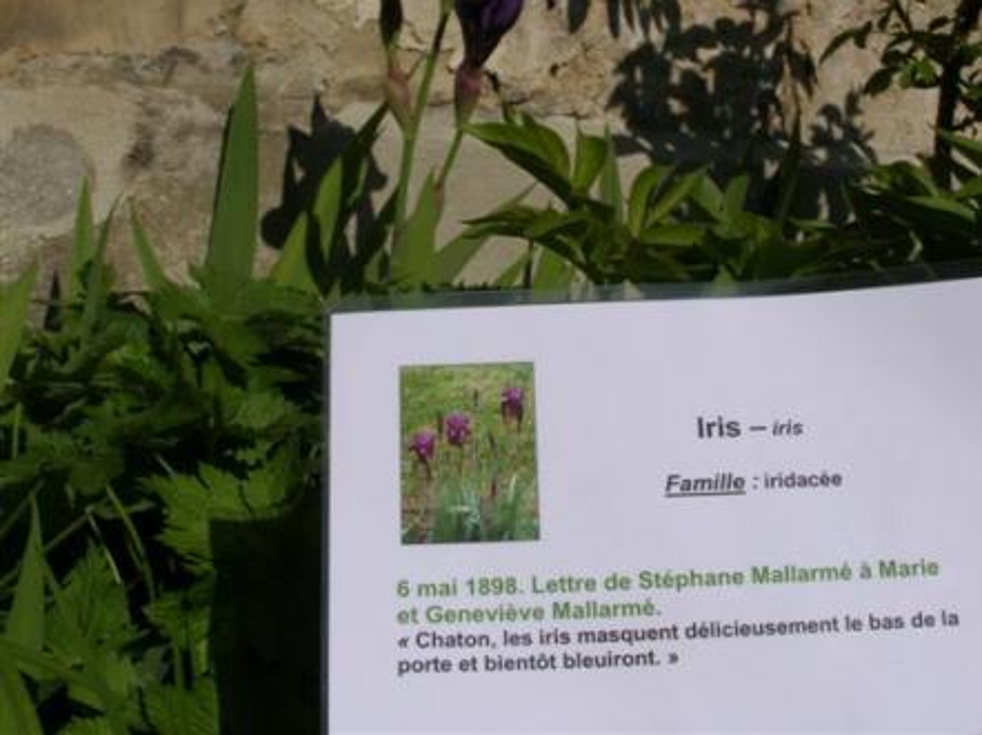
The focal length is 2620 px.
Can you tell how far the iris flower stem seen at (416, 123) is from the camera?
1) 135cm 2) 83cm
1) 135cm
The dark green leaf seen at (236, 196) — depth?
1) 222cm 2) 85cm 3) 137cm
3) 137cm
